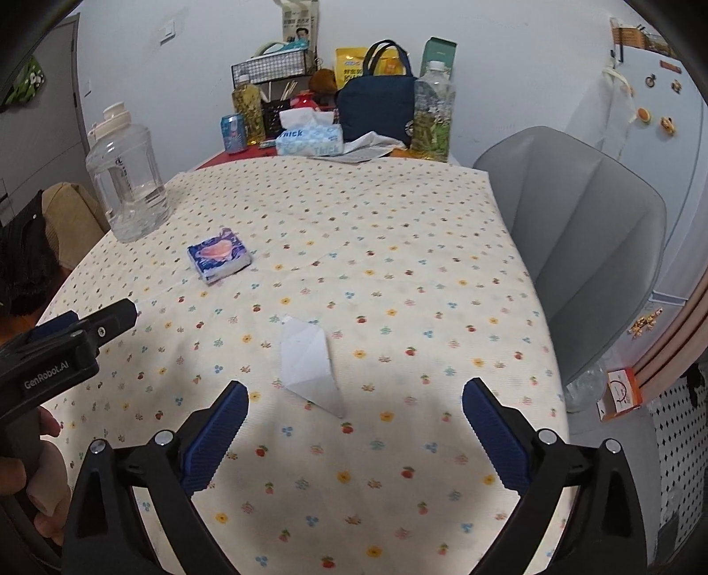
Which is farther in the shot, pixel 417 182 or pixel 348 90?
pixel 348 90

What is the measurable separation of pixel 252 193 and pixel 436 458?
0.429 metres

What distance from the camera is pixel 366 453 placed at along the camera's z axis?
0.479ft

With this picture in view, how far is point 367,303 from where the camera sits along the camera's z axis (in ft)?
0.752

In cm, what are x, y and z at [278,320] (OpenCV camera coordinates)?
(-6.1, 1.4, 21.7)

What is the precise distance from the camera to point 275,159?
0.487 metres

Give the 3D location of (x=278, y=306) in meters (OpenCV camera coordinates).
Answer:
(-0.064, 0.003, 0.226)

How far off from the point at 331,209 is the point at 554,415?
33.5 centimetres

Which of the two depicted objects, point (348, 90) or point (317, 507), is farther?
point (348, 90)

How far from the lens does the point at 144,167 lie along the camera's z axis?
0.284 meters

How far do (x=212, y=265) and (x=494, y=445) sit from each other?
26.2cm

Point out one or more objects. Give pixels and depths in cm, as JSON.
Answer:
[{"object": "flowered tablecloth", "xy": [398, 274], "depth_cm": 25.3}, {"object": "grey chair", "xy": [580, 248], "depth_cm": 39.5}]

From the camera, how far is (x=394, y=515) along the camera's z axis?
0.387 ft

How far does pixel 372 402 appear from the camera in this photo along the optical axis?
0.169 m

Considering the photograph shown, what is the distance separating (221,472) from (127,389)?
0.388 ft

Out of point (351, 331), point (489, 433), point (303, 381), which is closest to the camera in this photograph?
point (489, 433)

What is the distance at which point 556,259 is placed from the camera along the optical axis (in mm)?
454

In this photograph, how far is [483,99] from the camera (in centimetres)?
67.5
